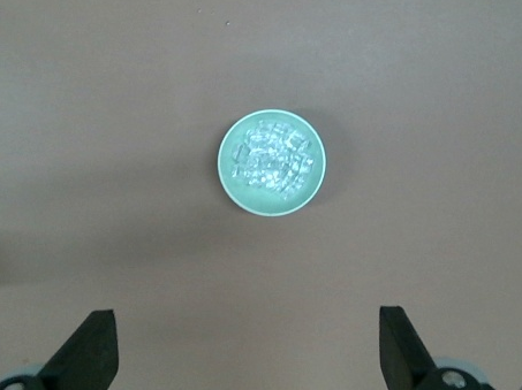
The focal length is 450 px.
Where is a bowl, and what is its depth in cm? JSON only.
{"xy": [261, 200], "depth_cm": 59.1}
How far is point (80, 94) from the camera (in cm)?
59.5
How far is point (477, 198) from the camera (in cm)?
62.4
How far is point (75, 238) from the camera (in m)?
0.62
